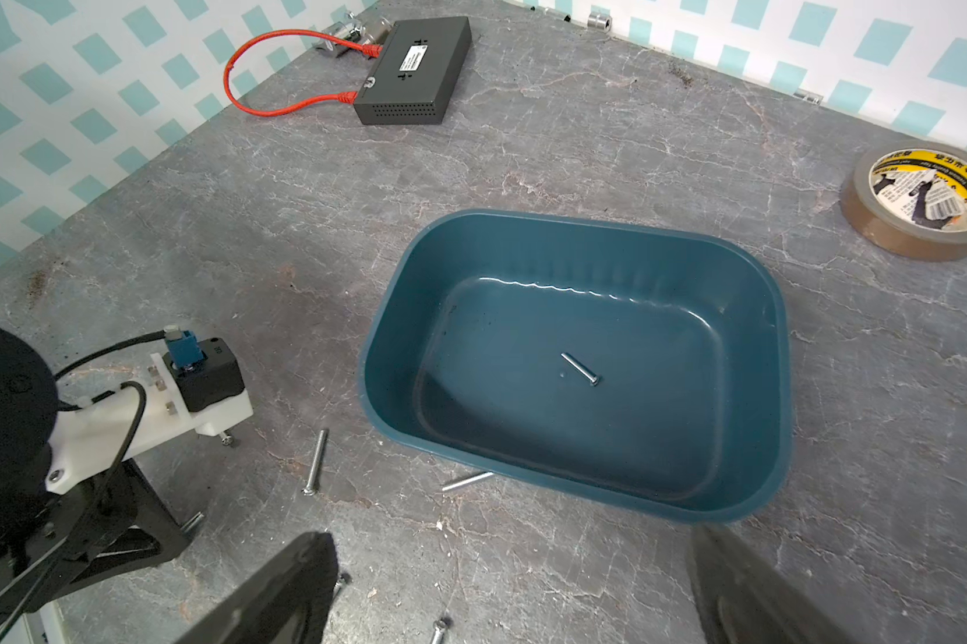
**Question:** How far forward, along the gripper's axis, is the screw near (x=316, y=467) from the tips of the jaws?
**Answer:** 15.3 centimetres

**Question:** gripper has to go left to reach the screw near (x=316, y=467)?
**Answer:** yes

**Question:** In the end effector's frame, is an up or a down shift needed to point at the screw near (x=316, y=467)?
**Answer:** down

